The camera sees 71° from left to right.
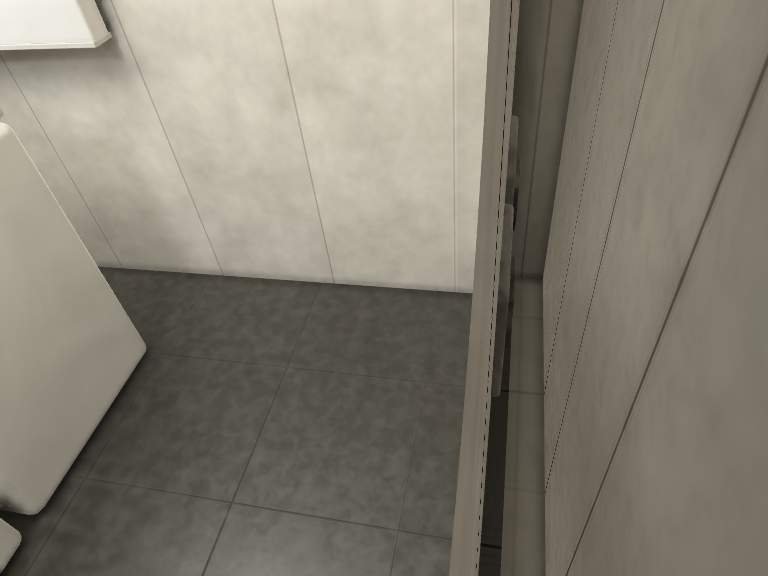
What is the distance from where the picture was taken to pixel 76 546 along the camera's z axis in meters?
1.382

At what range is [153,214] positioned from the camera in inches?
76.59

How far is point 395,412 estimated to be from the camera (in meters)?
1.579

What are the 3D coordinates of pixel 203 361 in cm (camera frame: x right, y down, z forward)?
(-60.0, 24.4, 179.3)

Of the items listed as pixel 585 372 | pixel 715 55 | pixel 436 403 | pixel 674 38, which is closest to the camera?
pixel 715 55

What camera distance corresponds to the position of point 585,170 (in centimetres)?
106.2

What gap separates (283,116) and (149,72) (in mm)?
401

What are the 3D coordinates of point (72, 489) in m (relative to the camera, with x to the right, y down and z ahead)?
(-0.866, 0.560, 1.500)

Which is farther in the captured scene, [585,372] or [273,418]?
[273,418]

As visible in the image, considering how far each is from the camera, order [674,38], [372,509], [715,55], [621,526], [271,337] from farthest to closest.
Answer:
[271,337], [372,509], [621,526], [674,38], [715,55]

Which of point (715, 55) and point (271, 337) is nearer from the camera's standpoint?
point (715, 55)

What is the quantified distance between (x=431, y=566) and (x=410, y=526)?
105mm

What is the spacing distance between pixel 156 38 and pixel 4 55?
0.526m

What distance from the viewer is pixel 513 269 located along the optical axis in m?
0.565

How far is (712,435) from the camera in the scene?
0.368 meters

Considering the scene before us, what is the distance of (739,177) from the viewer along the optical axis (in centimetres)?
35.5

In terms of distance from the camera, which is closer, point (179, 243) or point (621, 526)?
point (621, 526)

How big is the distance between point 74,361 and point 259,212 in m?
0.719

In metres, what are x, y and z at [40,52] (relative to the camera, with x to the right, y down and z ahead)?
(-1.002, -0.687, 1.574)

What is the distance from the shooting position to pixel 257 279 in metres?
2.065

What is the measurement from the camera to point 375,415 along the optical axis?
1.579 meters

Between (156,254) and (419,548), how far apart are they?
4.806ft

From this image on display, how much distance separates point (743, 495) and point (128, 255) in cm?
220.2
